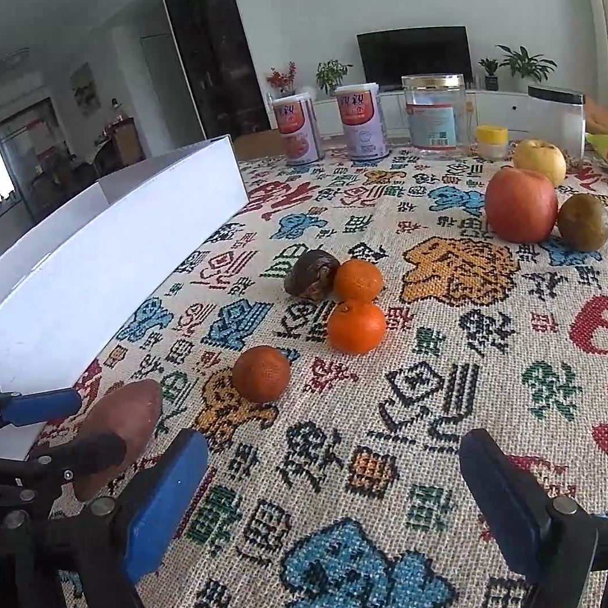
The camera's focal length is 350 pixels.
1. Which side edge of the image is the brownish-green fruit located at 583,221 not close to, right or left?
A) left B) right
A
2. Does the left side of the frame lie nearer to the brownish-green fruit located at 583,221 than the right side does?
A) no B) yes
A
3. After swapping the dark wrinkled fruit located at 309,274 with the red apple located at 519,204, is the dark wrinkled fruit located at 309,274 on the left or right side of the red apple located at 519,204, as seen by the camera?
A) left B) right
B
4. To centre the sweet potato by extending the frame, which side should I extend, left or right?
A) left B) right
A
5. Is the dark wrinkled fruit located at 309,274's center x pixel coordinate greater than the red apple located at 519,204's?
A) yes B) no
B
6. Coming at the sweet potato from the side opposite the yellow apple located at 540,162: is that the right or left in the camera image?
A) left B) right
A
